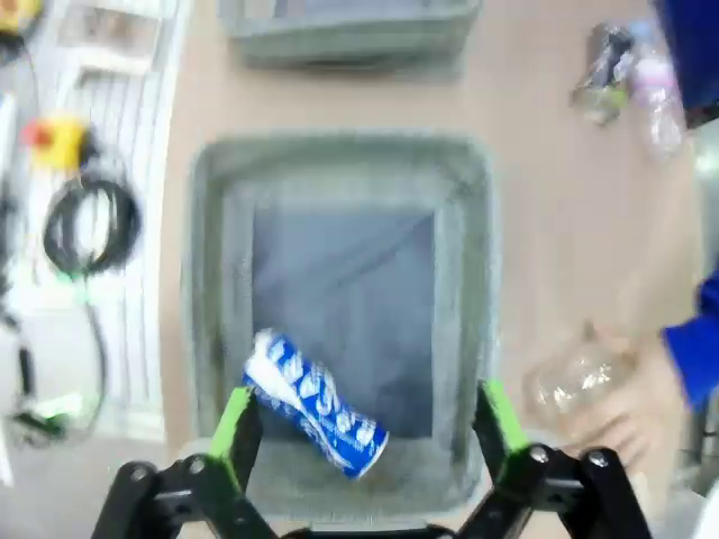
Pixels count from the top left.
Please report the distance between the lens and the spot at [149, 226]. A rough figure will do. 48 centimetres.
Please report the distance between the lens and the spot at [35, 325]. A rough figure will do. 36 centimetres.
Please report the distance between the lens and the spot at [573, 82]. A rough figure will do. 36 centimetres.
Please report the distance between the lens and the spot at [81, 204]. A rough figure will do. 46 centimetres.
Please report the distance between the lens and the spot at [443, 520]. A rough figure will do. 35 centimetres.
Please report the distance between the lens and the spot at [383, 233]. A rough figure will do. 35 centimetres.
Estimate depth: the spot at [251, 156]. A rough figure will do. 30 centimetres.
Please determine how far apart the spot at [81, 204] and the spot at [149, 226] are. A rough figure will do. 12 centimetres.
